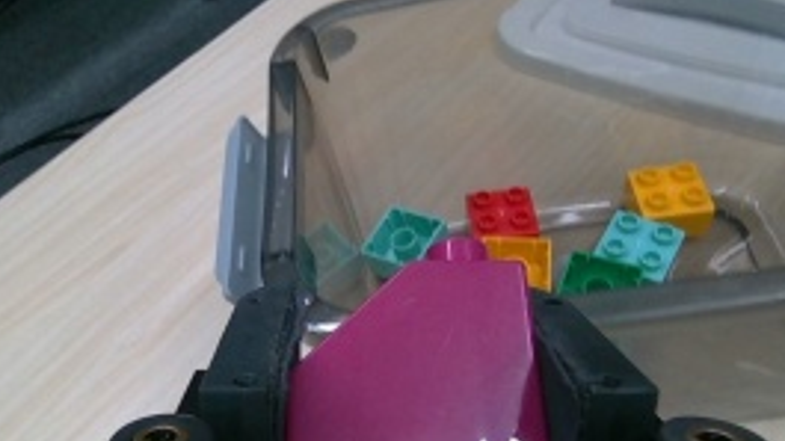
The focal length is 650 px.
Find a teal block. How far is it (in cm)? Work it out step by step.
Location: (407, 235)
Edges: (371, 267), (426, 213)
Size in pixels = sqrt((426 - 371)**2 + (267 - 213)**2) = 77 px
Real size ~ 3.9 cm
Depth = focal length * real size / size in pixels = 650 * 3.9 / 77 = 32.9 cm
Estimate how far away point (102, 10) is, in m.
1.799
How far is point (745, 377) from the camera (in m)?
0.212
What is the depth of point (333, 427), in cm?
8.6
